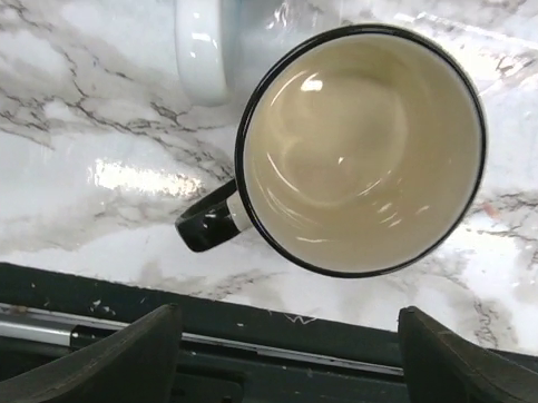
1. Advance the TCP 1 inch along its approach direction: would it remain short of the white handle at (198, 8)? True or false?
true
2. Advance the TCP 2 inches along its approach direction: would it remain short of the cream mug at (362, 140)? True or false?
true
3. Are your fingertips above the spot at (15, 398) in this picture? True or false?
true
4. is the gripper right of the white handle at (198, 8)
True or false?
true
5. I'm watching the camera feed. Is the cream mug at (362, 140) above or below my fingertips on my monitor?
above
